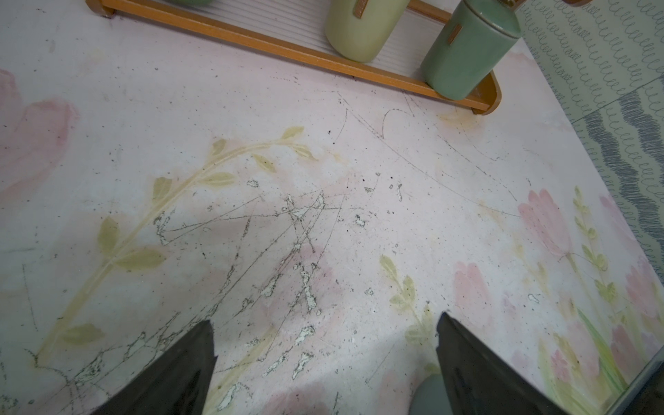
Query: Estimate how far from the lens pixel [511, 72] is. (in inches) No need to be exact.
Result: 19 in
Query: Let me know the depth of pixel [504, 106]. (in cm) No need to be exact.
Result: 42 cm
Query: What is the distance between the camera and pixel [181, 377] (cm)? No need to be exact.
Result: 7 cm
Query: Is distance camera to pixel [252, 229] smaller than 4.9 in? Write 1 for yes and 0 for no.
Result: 0
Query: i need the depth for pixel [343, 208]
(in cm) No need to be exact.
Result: 24 cm
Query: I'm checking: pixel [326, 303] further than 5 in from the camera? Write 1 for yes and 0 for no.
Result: 1
